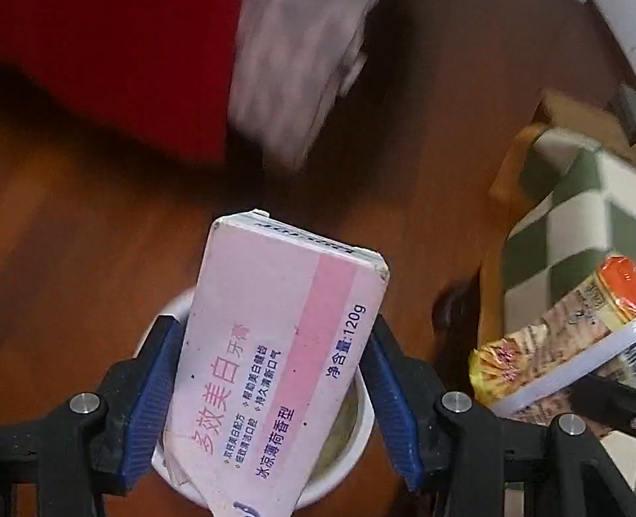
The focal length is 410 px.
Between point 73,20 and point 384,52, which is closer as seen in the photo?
point 73,20

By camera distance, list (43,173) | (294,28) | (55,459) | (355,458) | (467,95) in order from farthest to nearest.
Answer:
(467,95)
(43,173)
(294,28)
(355,458)
(55,459)

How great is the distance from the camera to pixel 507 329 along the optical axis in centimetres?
42.6

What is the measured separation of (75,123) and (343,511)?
40.25 inches

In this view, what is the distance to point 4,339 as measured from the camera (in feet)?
1.976

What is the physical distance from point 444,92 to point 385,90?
0.618 feet

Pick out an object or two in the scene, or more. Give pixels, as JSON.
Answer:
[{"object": "wrapper", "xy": [579, 345]}, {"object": "white round bin", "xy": [326, 488]}]

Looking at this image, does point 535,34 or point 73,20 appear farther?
point 535,34

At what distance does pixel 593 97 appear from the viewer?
1.267 meters

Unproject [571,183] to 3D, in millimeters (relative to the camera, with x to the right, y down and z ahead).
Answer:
(290, -76, 396)

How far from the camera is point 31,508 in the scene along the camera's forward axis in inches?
18.96

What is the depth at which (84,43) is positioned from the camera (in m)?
0.579

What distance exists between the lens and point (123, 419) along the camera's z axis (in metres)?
0.077

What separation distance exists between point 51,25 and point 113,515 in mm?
892

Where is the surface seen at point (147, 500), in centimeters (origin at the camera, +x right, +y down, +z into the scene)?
(-26.2, 40.6, 54.3)

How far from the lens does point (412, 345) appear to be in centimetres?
73.1

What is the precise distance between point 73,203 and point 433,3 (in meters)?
1.458

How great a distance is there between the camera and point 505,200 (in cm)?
58.3
